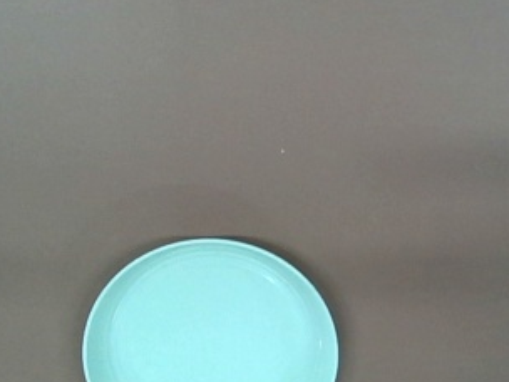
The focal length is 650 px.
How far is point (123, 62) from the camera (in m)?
0.464
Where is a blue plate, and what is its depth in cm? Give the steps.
Position in the image: (210, 347)
Edge pixels: (84, 353), (337, 353)
Span in the image = 337 - 84 = 253 px
Actual span ~ 19.6 cm
Depth = focal length * actual span / span in the image = 650 * 19.6 / 253 = 50.4 cm
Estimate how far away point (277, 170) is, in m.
0.490
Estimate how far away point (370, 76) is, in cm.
47.4
